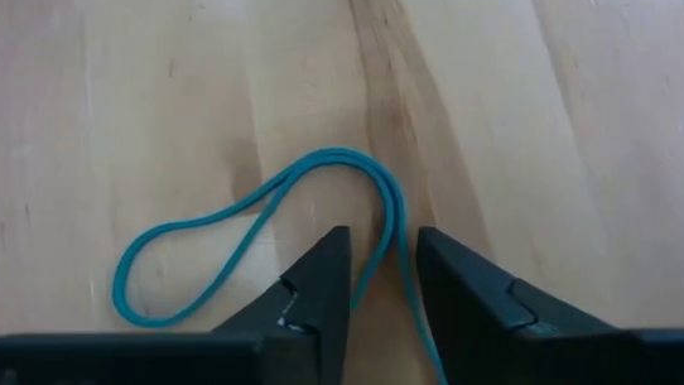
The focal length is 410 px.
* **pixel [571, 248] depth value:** 9.2 centimetres
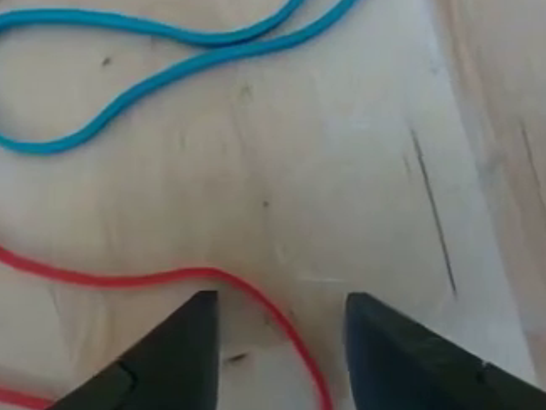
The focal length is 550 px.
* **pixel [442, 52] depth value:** 11.7 centimetres
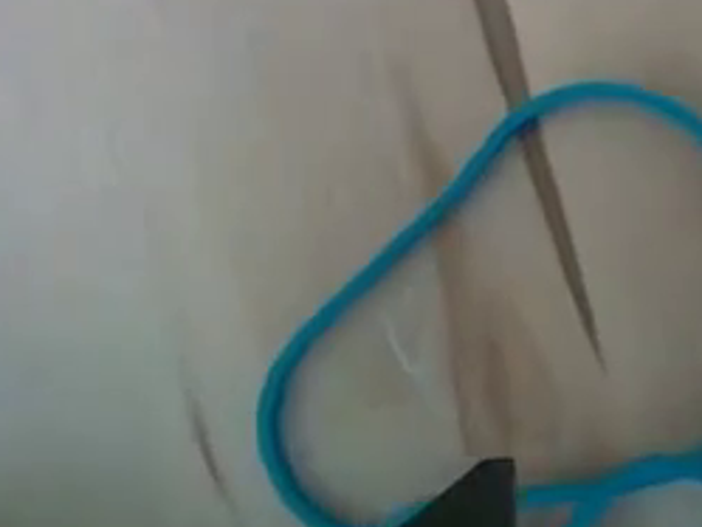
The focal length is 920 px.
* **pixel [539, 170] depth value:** 10.9 centimetres
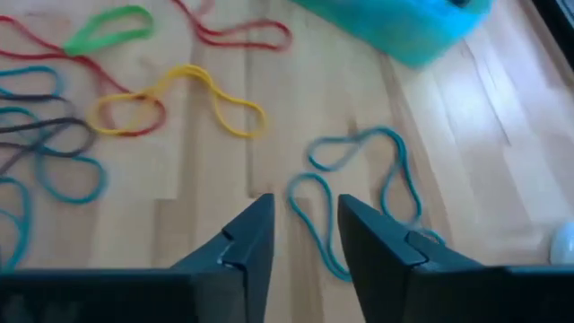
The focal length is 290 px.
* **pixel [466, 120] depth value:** 25.7 centimetres
